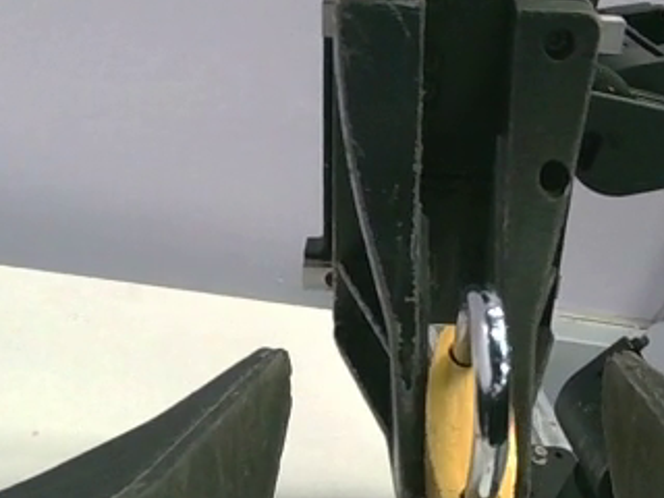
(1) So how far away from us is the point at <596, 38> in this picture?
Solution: Depth: 18.7 centimetres.
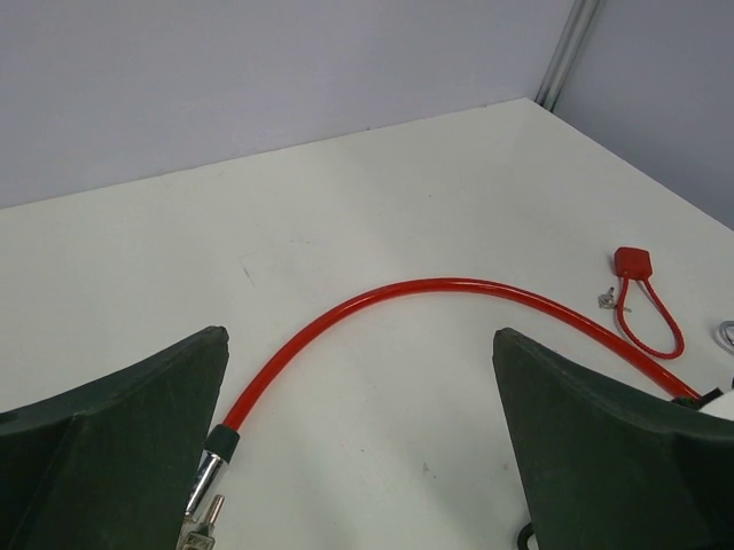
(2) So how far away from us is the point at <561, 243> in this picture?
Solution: Depth: 51.9 centimetres.
